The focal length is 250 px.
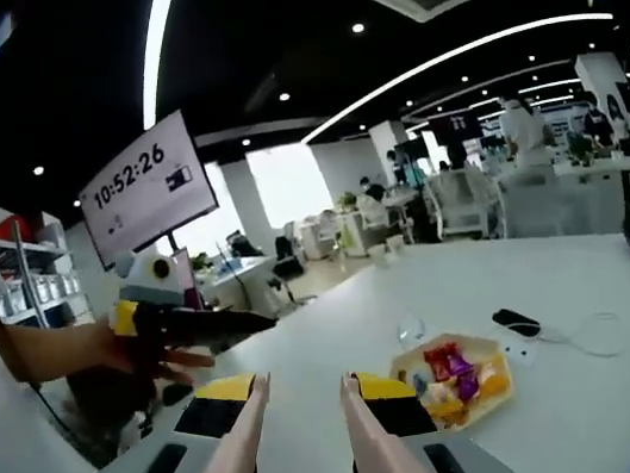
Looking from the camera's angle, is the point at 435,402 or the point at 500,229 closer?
the point at 435,402

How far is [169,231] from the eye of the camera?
2.380ft

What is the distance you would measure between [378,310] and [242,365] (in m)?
0.401

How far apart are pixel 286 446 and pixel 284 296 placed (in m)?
2.701

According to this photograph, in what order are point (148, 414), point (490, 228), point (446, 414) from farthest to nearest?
point (490, 228)
point (148, 414)
point (446, 414)

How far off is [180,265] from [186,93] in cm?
301.2

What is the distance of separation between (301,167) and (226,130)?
88.80 inches

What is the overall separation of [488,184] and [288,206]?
422.8cm

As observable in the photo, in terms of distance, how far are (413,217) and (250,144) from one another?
11.930 feet

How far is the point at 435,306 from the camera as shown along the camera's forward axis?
557 millimetres

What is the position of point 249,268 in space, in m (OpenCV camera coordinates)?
(-0.597, 0.290, 2.237)

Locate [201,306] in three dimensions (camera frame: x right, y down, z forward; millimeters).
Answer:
(-377, 230, 758)

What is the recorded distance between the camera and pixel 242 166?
5.081 m

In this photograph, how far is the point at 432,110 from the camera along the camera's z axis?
17.934ft

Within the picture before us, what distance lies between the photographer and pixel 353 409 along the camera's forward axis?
0.075 metres

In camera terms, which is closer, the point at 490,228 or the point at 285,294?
the point at 490,228

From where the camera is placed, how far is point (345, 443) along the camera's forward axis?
0.887ft

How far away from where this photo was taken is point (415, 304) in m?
0.609

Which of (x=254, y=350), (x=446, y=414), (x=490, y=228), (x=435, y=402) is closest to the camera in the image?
(x=446, y=414)

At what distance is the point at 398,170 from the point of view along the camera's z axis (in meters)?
4.267

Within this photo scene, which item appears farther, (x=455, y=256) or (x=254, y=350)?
(x=455, y=256)

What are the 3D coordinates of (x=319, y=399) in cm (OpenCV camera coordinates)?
(1.1, 29.5, 39.0)

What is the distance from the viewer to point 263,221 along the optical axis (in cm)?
515.4
